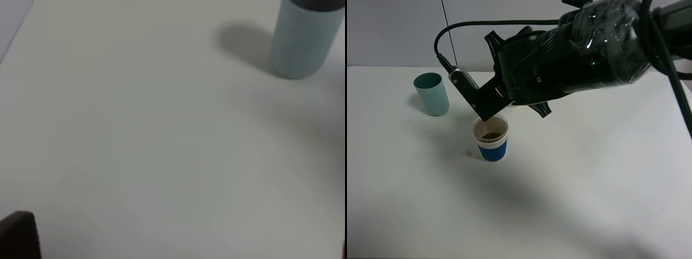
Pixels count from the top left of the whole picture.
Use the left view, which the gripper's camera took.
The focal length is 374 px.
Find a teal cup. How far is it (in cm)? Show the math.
Location: (305, 37)
Endpoints: (275, 29), (332, 42)
Span in the image = √((332 - 275)² + (42 - 29)²) = 58 px
Real span ≈ 5.8 cm
Distance = focal length × real span / span in the image = 374 × 5.8 / 58 = 37.4 cm
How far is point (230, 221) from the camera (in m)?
0.331
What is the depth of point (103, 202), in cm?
35.0
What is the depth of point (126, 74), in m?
0.453
